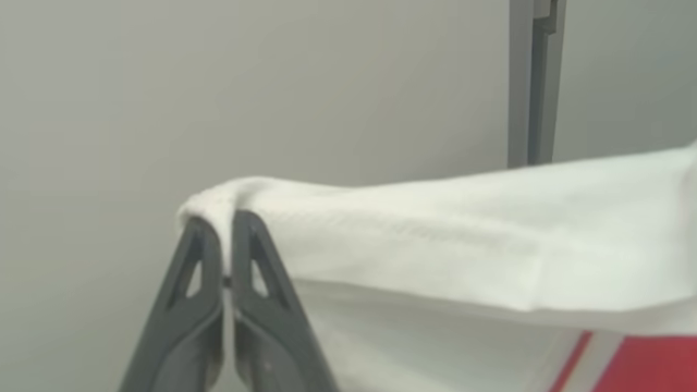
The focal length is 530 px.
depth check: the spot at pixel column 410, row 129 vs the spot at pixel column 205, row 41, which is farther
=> the spot at pixel column 410, row 129
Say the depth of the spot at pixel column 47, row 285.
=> 31.8 cm
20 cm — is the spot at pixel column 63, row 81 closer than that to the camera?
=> nope
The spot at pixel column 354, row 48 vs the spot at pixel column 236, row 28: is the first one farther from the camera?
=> yep
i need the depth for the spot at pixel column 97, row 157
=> 28.8 cm
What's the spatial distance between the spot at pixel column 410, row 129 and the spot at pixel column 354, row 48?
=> 8.7 cm
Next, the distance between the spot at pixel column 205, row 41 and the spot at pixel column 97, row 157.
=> 9.1 cm
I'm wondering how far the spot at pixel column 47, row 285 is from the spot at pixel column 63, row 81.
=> 14.1 cm
